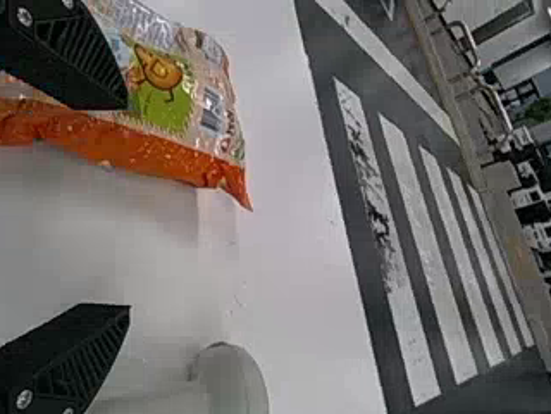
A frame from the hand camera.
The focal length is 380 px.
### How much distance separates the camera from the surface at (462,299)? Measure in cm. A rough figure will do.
334cm, roughly.

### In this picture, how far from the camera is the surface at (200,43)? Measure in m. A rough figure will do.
0.31m from the camera.

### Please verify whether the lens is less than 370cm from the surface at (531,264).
no

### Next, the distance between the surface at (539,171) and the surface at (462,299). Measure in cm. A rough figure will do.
Estimated: 675cm.

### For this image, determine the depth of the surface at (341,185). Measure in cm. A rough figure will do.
It's 230cm away.

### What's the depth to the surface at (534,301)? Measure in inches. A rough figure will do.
I'd say 228in.

